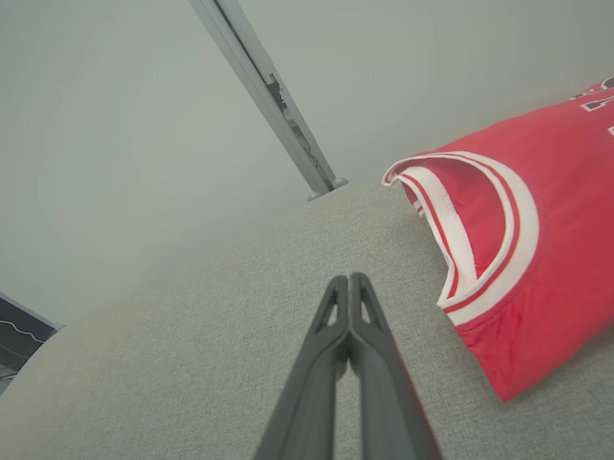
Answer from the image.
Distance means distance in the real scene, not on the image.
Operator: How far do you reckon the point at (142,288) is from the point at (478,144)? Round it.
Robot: The point at (142,288) and the point at (478,144) are 0.56 m apart.
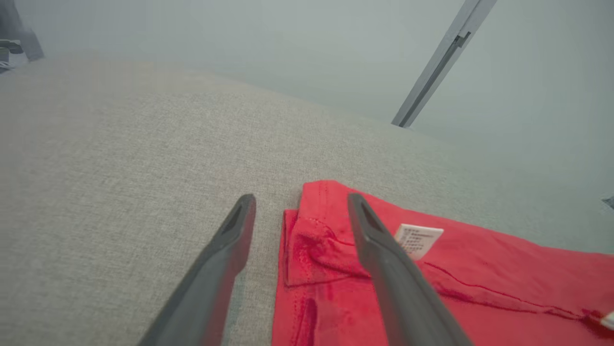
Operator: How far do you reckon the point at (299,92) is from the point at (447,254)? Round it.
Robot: The point at (299,92) and the point at (447,254) are 0.55 m apart.
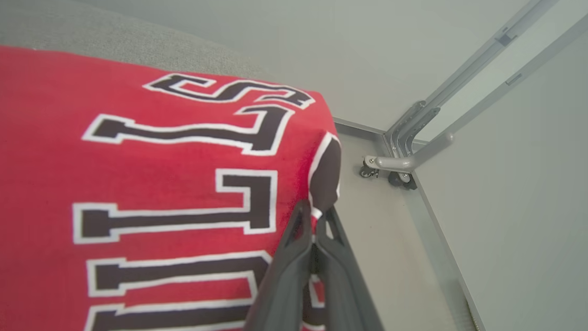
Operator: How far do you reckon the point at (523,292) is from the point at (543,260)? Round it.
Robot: The point at (523,292) and the point at (543,260) are 0.08 m apart.
